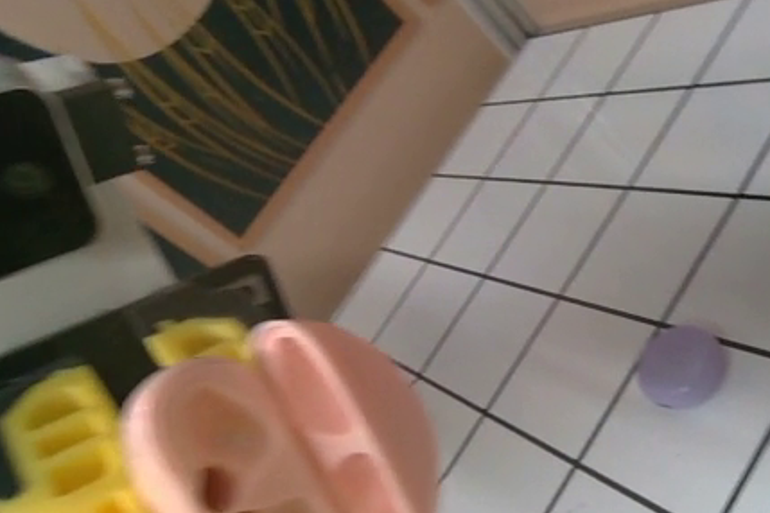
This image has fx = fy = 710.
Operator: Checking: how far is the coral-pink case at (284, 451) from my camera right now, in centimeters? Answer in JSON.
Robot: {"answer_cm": 12.6}
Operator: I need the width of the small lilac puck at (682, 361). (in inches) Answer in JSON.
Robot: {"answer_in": 1.9}
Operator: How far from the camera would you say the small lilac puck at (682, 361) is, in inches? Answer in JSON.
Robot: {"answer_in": 15.3}
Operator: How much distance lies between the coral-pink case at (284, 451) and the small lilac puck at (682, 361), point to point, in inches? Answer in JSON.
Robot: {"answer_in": 11.9}
